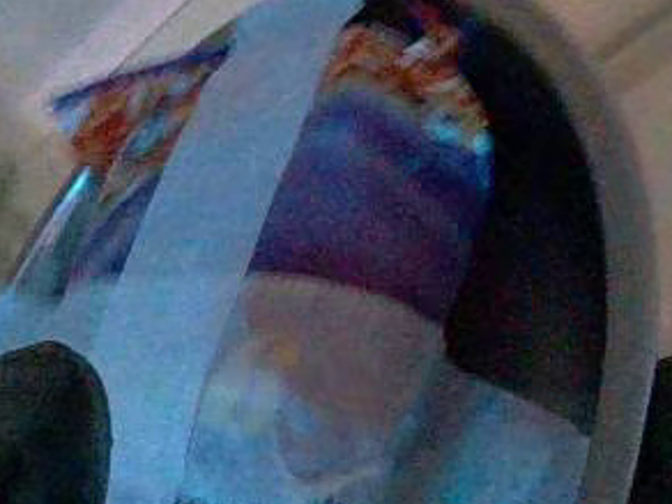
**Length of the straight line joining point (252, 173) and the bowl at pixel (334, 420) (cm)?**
4.2 centimetres

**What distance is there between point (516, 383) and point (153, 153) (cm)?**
8.9 centimetres

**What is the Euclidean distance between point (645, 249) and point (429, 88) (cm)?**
4.5 centimetres

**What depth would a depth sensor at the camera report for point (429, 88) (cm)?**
13.0 centimetres

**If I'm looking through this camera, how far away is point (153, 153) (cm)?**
16.9 centimetres

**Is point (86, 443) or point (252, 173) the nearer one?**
point (86, 443)

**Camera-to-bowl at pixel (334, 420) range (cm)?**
11.2 centimetres

